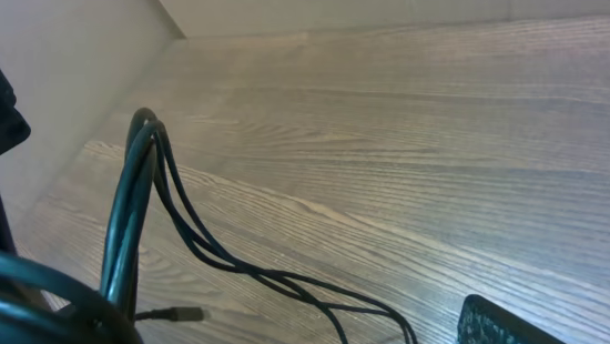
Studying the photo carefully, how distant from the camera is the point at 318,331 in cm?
40.2

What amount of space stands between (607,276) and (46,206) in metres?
1.00

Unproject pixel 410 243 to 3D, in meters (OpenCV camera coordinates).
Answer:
(0.122, 0.083, 0.419)

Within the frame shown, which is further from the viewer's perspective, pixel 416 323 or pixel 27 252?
pixel 27 252

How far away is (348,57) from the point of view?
2.193 feet

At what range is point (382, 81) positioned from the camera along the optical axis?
595 mm

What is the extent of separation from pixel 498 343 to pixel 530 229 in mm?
356

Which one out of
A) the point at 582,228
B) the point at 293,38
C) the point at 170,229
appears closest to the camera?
the point at 582,228

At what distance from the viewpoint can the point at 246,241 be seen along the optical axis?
1.692 ft

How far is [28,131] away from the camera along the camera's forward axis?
0.14 m

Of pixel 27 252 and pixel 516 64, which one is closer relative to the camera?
pixel 516 64

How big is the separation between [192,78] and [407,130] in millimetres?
578

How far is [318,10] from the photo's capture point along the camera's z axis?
723 mm

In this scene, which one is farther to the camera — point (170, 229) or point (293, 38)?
point (293, 38)

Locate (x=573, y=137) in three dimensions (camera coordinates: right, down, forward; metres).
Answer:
(0.305, -0.039, 0.415)

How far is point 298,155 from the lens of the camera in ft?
1.88

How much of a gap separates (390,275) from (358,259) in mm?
44

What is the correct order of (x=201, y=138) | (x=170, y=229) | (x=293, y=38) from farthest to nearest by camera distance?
(x=293, y=38)
(x=201, y=138)
(x=170, y=229)

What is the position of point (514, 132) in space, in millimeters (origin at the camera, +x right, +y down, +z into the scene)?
(256, -48, 448)

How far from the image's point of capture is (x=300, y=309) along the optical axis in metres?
0.42

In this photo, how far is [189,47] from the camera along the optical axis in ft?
3.23

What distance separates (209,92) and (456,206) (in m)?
0.59

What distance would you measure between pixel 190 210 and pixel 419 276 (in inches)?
14.96
